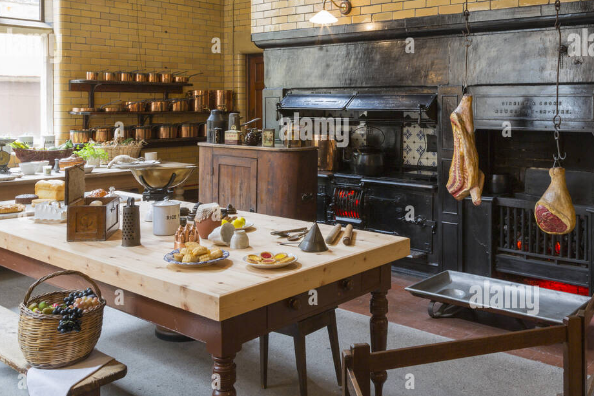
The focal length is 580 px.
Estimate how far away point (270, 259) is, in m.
2.525
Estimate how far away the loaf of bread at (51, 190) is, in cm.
374.4
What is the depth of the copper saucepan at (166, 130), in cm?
866.0
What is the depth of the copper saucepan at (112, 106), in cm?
810.2
